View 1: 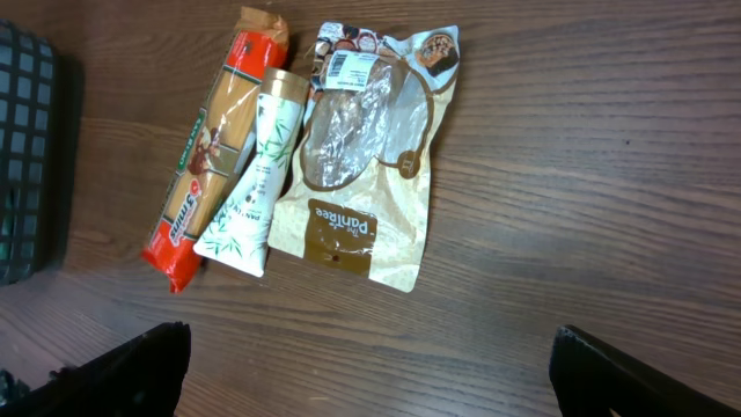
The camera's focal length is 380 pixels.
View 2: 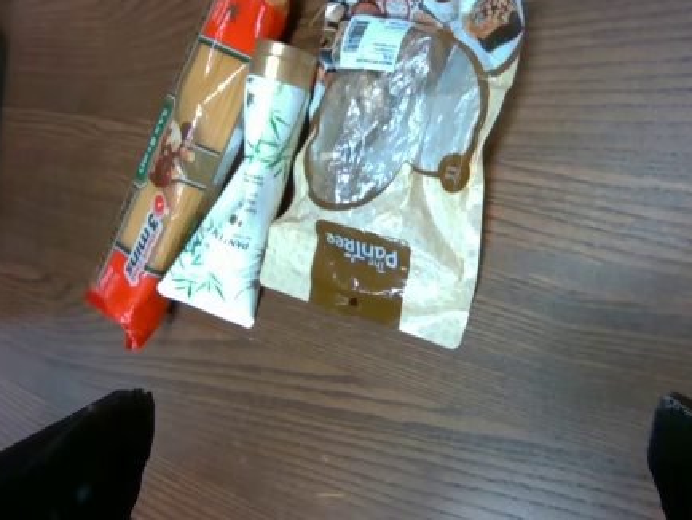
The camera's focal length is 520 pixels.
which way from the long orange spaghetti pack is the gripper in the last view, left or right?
right
